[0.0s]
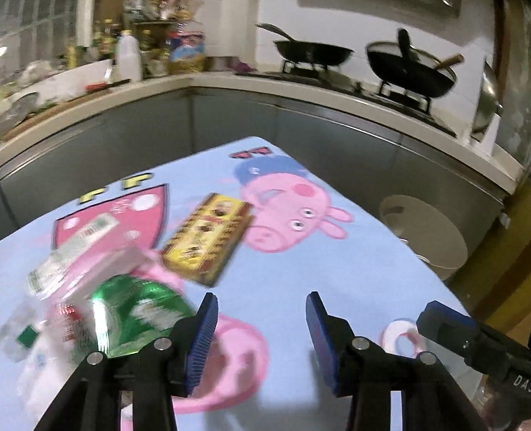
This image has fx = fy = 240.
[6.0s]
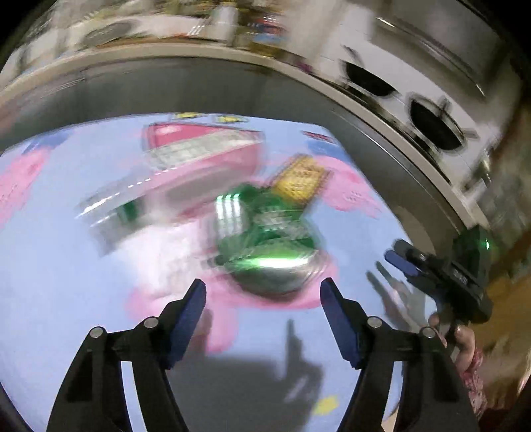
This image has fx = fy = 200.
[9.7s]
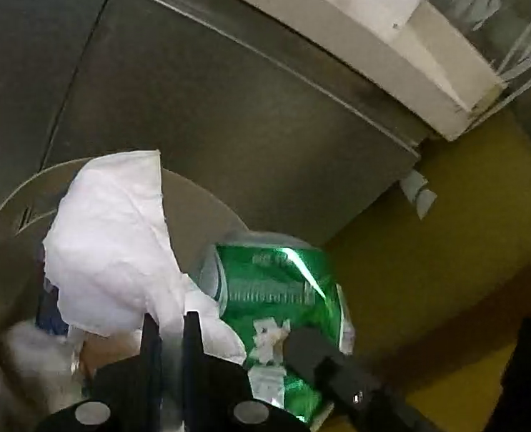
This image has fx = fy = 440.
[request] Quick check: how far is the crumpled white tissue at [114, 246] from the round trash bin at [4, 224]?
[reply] 151mm
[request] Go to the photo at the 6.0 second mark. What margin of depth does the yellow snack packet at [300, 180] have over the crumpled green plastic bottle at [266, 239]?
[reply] 110mm
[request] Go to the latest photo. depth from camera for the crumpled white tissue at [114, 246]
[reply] 122mm
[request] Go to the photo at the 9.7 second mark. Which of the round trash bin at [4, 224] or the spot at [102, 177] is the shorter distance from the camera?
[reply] The spot at [102, 177]
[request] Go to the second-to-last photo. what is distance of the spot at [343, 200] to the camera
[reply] 333mm
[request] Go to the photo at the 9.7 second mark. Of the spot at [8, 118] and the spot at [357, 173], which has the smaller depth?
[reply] The spot at [8, 118]
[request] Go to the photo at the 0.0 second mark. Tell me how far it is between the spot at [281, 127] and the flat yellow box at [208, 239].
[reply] 567mm
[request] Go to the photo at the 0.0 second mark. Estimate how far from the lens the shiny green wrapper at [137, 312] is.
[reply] 153mm
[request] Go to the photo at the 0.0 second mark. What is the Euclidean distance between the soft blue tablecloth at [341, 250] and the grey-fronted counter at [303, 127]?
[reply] 495mm
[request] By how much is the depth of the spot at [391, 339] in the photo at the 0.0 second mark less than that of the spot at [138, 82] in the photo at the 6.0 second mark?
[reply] 222mm
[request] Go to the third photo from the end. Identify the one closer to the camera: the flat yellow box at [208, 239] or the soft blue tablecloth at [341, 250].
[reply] The flat yellow box
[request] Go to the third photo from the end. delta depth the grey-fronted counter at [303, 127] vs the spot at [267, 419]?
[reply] 534mm
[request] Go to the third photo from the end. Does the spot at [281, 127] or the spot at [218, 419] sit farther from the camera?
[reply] The spot at [281, 127]
